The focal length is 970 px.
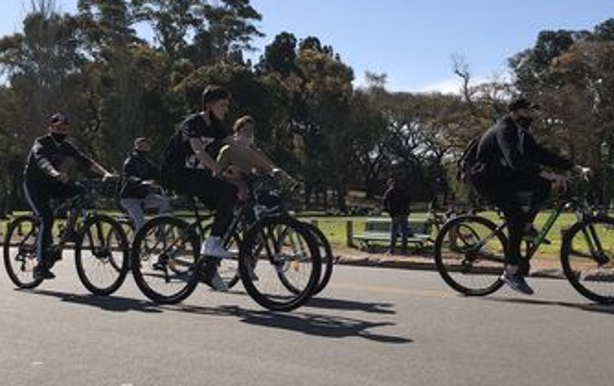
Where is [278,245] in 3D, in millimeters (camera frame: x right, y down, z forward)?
(-271, 496, 9236)

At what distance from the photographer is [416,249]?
779 inches

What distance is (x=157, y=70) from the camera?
208 feet

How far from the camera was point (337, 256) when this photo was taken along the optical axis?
17.6m

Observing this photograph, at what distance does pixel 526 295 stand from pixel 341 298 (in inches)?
76.5

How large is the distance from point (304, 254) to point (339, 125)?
2640 inches

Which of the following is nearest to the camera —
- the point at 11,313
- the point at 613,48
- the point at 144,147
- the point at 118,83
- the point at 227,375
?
the point at 227,375

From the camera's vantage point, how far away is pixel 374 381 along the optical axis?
6.07 m

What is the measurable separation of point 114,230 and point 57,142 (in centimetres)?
152

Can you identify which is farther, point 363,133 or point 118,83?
point 363,133

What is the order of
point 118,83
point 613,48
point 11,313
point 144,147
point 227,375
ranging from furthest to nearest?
point 613,48
point 118,83
point 144,147
point 11,313
point 227,375

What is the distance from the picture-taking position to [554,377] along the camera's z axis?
20.3 feet

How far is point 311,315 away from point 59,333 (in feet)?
7.54

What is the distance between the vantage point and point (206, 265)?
9712 millimetres

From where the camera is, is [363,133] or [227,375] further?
[363,133]

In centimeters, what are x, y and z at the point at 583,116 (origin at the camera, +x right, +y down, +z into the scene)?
(2010, -555, 7081)

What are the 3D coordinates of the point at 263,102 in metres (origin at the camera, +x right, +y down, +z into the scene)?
(-2.82, -5.93, 63.34)

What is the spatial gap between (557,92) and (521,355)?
68174mm

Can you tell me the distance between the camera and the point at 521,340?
748 centimetres

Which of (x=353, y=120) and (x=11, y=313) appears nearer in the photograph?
(x=11, y=313)

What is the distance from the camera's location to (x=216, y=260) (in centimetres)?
964

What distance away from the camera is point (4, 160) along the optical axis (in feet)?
218

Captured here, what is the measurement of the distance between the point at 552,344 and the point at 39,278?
6324 millimetres
